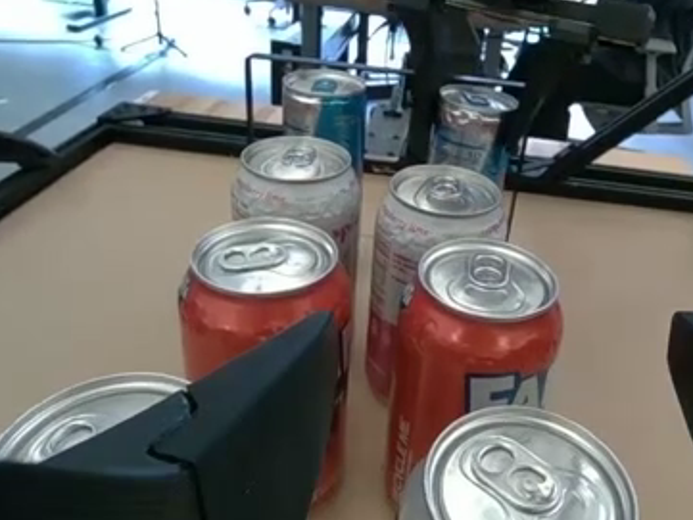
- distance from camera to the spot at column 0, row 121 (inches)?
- About 113.4 inches.
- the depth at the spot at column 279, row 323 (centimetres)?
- Roughly 22.8 centimetres.
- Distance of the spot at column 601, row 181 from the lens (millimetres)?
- Close to 684 millimetres.
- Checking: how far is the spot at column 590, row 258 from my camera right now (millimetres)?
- I'd say 575 millimetres.
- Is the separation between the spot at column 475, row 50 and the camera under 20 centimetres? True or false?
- False.
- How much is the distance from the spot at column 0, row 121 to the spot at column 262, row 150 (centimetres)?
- Estimated: 297.0 centimetres.
